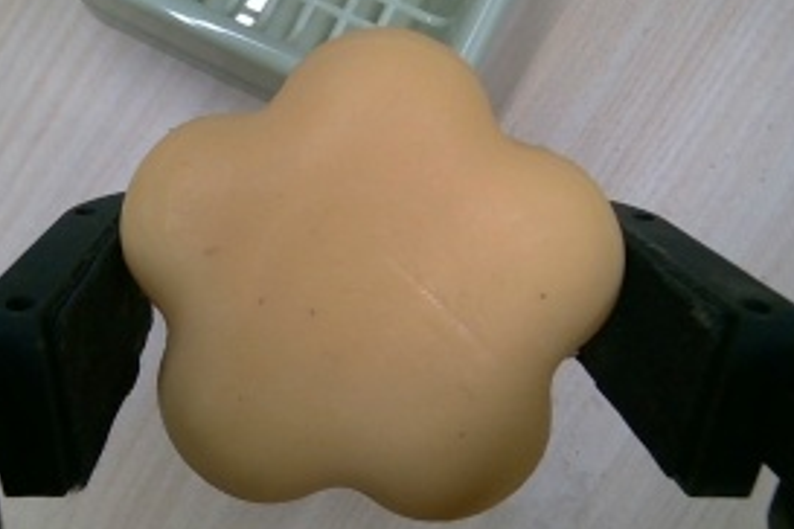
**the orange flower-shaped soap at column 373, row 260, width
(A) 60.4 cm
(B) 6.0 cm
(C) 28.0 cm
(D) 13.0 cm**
(B)

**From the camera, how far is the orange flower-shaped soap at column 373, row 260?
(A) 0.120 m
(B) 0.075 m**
(B)

